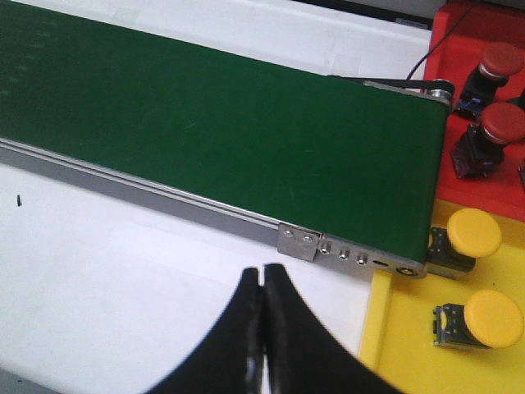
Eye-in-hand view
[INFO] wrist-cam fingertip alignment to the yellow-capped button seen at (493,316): right: 15.1 centimeters; down: 10.4 centimeters
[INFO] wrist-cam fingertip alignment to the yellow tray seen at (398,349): right: 10.9 centimeters; down: 17.0 centimeters
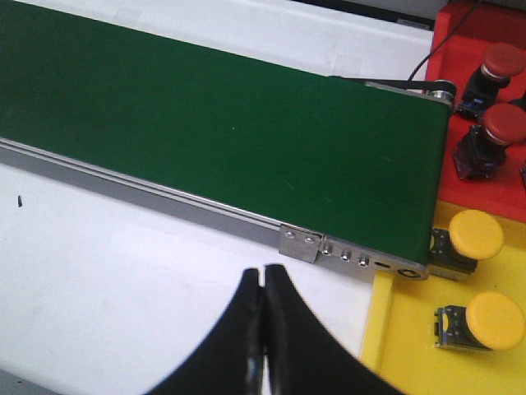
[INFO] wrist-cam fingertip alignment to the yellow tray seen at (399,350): right: 10.9 centimeters; down: 17.0 centimeters
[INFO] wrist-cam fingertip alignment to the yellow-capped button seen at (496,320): right: 15.1 centimeters; down: 10.5 centimeters
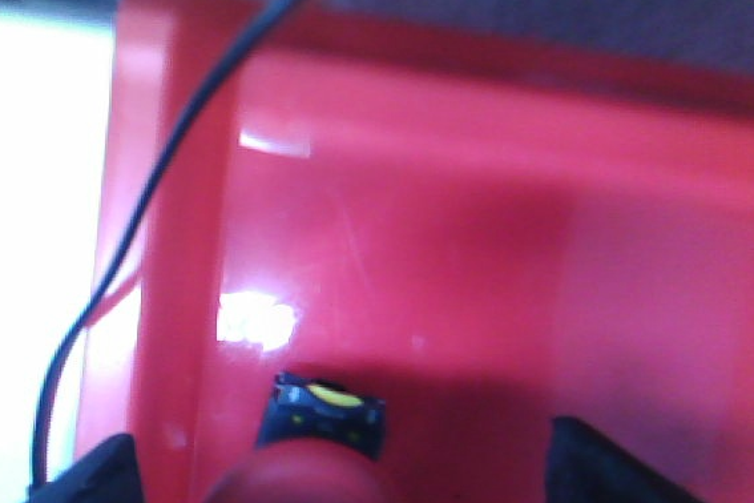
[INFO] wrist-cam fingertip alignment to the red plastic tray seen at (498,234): right: 4.1 centimeters; up: 2.3 centimeters
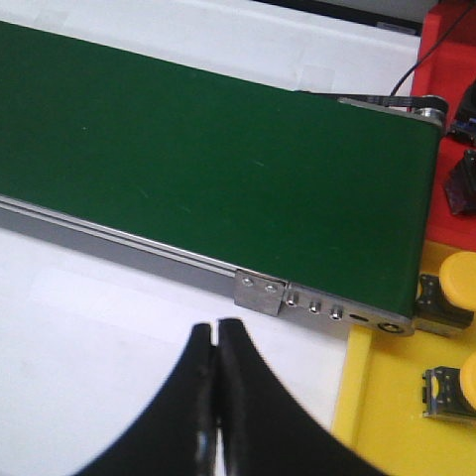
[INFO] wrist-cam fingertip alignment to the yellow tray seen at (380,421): right: 10.9 centimeters; down: 17.0 centimeters
